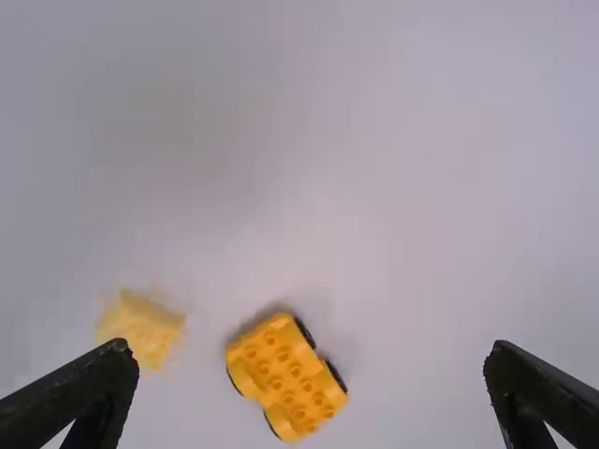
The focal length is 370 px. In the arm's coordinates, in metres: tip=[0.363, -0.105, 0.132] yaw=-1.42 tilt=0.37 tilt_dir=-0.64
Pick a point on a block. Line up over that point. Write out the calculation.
Block: pixel (275, 367)
Going straight down, the gripper lands at: (245, 233)
Offset right in the image ~ 0.014 m
Offset up in the image ~ -0.090 m
Image right, in the arm's axes = (cos(yaw), sin(yaw)) = (cos(-1.42), sin(-1.42)) = (0.150, -0.989)
Image up, in the arm's axes = (-sin(yaw), cos(yaw)) = (0.989, 0.150)
Move = offset right * image right + offset up * image up = 0.014 * (0.150, -0.989) + (-0.090) * (0.989, 0.150) = (-0.087, -0.027) m
Goal = tip + move = (0.363, -0.105) + (-0.087, -0.027) = (0.276, -0.132) m
Distance to move = sqrt((-0.087)**2 + (-0.027)**2) = 0.091 m
Lined up before moving (within 0.02 m)? 0.091 >= 0.02, so no
